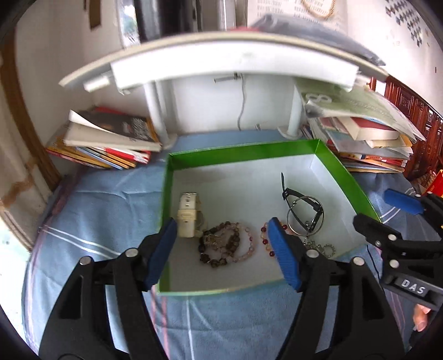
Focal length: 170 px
i need the depth for the green box at x=241, y=155
I need it in centimetres. Roughly is fine. Leave out the unit. 28
Which is nearer in depth, pixel x=195, y=130 or pixel x=137, y=197? pixel x=137, y=197
Say which is more distant from the camera: pixel x=252, y=233 or pixel x=231, y=271. pixel x=252, y=233
What's the camera's distance to pixel x=289, y=126? I need it in centimetres. Roughly is fine. Leave out the unit. 42
Which of pixel x=292, y=178 and pixel x=225, y=71 is at the front, depth-wise? pixel x=225, y=71
What is the true 3D distance from the green box at x=241, y=155 to pixel x=292, y=178? I need it in centimetres. Roughly is fine. Leave out the unit. 11
